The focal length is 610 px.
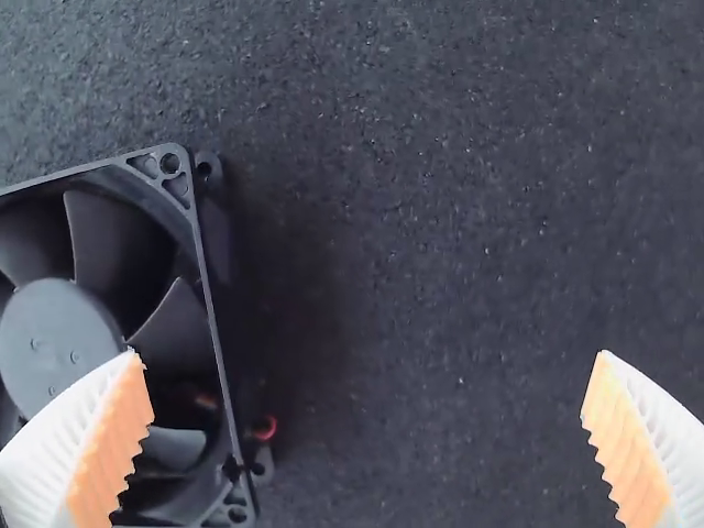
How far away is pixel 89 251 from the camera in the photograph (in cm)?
13.0

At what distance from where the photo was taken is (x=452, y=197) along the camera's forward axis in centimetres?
15.7

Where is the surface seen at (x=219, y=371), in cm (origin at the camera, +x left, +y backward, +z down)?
(3.0, -12.7, 2.0)

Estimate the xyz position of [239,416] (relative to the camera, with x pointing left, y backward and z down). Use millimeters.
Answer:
(28, -134, 32)

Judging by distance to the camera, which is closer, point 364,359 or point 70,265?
point 70,265

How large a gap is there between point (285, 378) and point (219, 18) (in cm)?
10.3

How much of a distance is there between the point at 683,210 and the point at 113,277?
158 millimetres

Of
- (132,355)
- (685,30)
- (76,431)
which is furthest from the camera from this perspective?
(685,30)

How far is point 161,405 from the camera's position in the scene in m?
0.14

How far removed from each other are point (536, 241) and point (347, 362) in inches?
2.40

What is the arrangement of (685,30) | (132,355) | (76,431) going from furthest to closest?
1. (685,30)
2. (132,355)
3. (76,431)

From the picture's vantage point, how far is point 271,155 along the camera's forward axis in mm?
157

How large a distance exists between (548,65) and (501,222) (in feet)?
0.15

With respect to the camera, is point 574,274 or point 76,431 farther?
point 574,274

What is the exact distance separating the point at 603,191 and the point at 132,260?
0.12 meters

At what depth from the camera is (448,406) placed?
165mm

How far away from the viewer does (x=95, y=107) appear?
0.509 ft

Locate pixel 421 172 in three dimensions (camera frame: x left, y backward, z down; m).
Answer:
(-0.016, -0.157, -0.027)

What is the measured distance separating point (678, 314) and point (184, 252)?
0.459 ft

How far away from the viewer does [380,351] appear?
16.3 centimetres

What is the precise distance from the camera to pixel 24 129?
15.6 centimetres

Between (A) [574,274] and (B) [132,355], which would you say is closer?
(B) [132,355]

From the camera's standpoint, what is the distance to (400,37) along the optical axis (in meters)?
0.15
